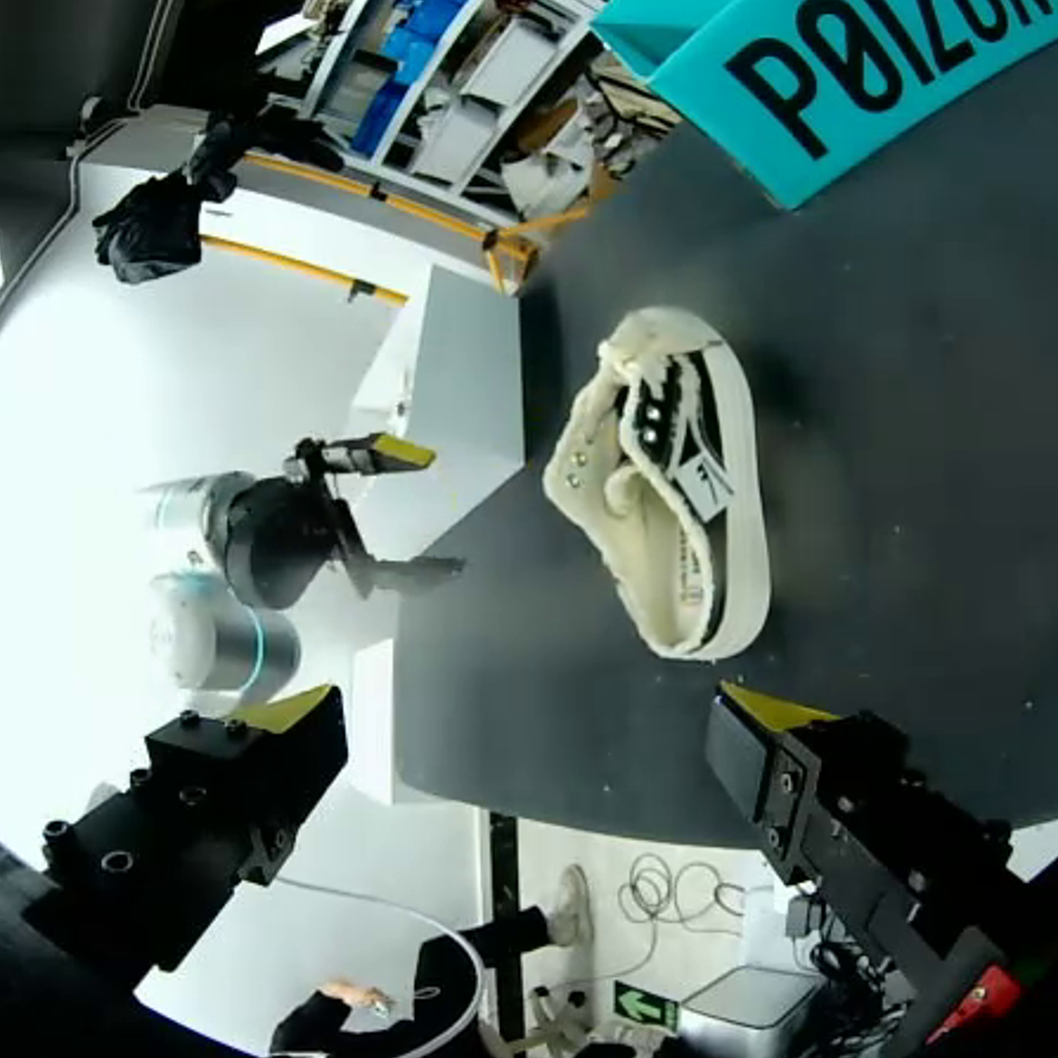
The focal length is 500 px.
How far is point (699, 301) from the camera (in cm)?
36.8
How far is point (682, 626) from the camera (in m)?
0.283
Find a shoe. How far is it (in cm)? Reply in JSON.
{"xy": [652, 467], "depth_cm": 25.8}
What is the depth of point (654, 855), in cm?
110.3
